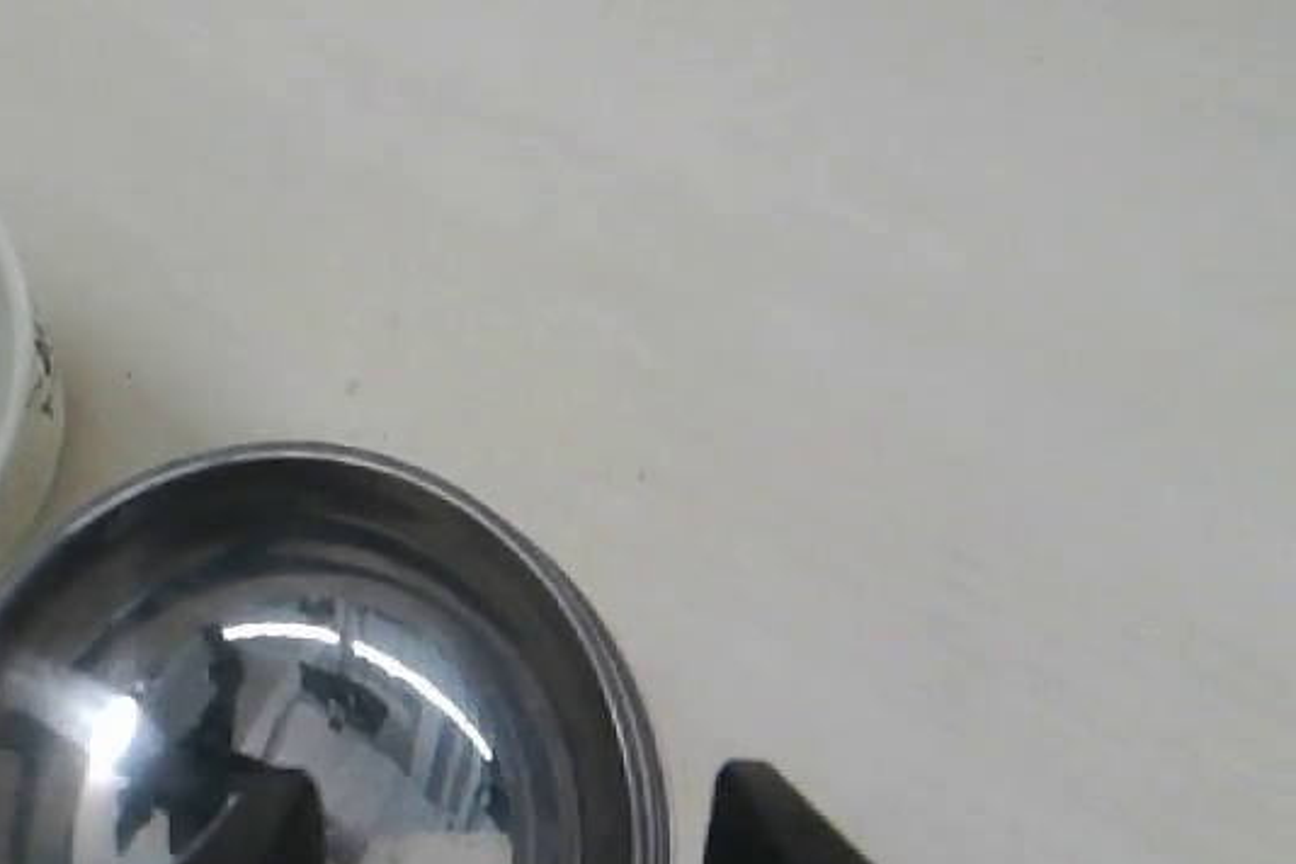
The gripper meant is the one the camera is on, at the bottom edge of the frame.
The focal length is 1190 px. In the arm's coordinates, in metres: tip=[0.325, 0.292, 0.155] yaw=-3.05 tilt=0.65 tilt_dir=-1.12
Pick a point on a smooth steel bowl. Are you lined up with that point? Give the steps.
Smooth steel bowl: at (311, 607)
Where the gripper would land if it went straight down: (632, 850)
Offset right in the picture ~ -0.062 m
Offset up in the picture ~ 0.044 m
Picture right, in the arm's axes = (cos(yaw), sin(yaw)) = (cos(-3.05), sin(-3.05)) = (-0.996, -0.091)
Picture up, in the arm's axes = (-sin(yaw), cos(yaw)) = (0.091, -0.996)
Move = offset right * picture right + offset up * picture up = -0.062 * (-0.996, -0.091) + 0.044 * (0.091, -0.996) = (0.066, -0.038) m
Target = tip + move = (0.325, 0.292) + (0.066, -0.038) = (0.391, 0.254) m
Length of the move = sqrt(0.066**2 + (-0.038)**2) = 0.076 m
Lined up (within 0.02 m)? 0.076 >= 0.02, so no
